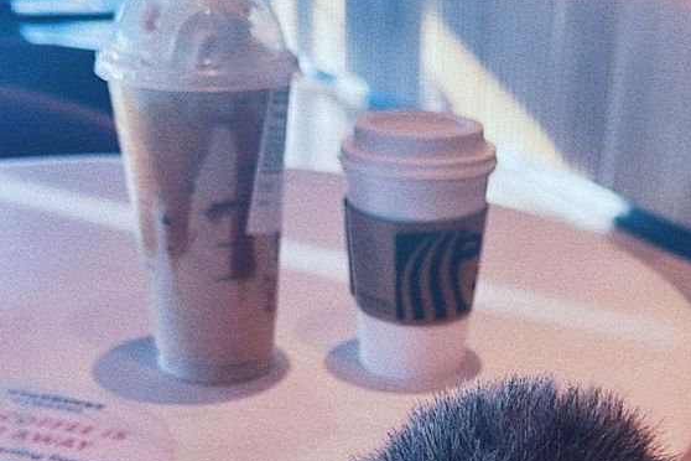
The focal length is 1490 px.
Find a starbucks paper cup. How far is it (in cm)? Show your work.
Pixel: (415, 237)
Edges: (412, 379), (415, 109)
Span in pixels = √((415 − 412)² + (379 − 109)²) = 270 px
True span ≈ 11.9 cm
Depth = focal length × true span / span in pixels = 1490 × 11.9 / 270 = 65.7 cm
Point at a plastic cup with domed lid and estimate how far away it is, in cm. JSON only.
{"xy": [202, 165], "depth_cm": 62.1}
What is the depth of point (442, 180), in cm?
63.6
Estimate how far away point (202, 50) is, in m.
0.615
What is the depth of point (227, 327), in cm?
66.5
